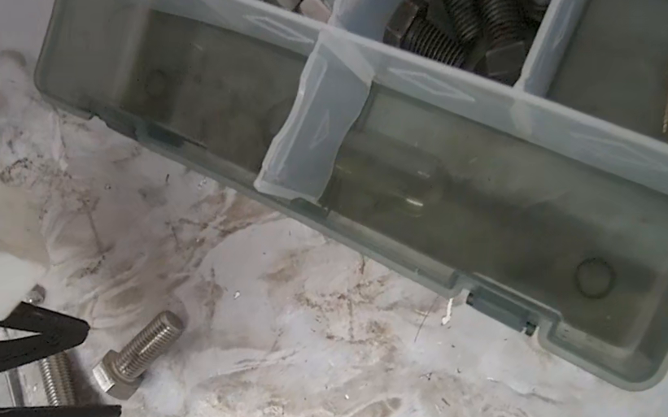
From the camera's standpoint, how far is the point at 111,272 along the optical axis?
0.316 m

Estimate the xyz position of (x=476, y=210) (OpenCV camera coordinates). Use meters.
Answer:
(0.062, 0.002, 0.240)

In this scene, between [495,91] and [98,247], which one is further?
[98,247]

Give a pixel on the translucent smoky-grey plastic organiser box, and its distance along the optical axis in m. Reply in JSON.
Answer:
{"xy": [637, 295], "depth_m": 0.209}

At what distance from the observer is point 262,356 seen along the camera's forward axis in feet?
0.892

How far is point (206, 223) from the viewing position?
295mm

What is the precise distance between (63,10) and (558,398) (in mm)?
282

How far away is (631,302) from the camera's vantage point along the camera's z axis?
8.24 inches

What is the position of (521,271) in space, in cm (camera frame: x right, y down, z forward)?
(7.9, 2.6, 22.8)

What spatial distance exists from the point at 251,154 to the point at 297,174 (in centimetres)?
5.8

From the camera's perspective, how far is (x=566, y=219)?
0.224 m

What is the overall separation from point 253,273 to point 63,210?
5.29 inches

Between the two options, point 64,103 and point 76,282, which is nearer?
point 64,103

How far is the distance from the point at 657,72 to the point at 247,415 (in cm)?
23.1

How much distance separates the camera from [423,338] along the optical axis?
241 mm

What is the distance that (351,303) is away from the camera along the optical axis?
0.257 metres

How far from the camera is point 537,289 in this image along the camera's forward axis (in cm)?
22.4

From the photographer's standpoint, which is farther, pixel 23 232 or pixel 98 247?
pixel 98 247
